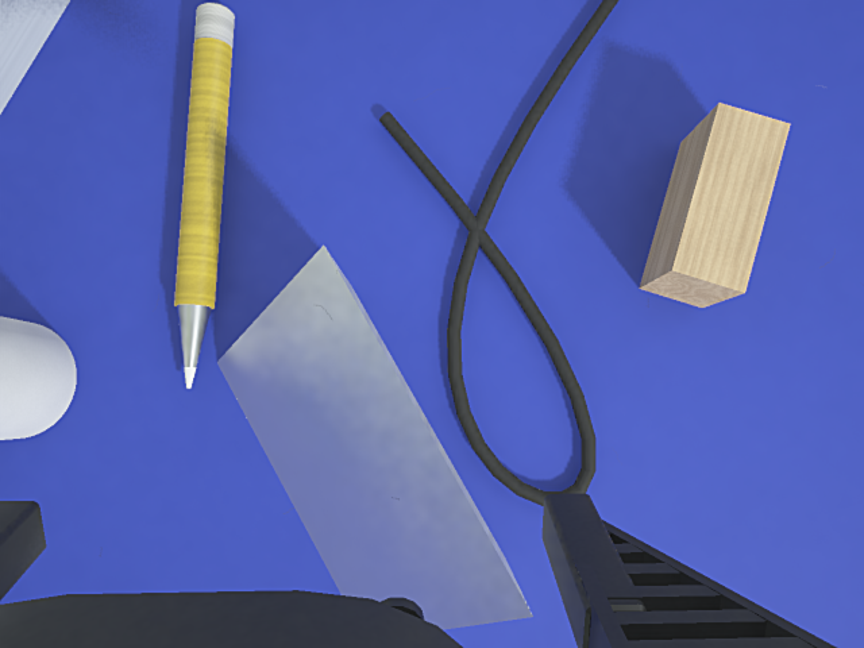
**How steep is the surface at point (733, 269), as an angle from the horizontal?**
roughly 0°

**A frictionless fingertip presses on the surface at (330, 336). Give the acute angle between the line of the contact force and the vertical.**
roughly 50°

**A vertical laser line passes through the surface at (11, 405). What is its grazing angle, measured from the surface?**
roughly 0°

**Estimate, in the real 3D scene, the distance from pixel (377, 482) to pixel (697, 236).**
roughly 13.2 cm

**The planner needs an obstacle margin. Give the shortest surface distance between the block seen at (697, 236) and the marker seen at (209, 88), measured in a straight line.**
roughly 16.0 cm

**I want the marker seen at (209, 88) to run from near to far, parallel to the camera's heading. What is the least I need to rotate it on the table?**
roughly 1°

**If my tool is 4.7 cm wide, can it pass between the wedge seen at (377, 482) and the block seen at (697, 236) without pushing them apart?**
yes

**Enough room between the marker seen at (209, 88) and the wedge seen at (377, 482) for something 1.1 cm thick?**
no

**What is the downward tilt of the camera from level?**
roughly 83°

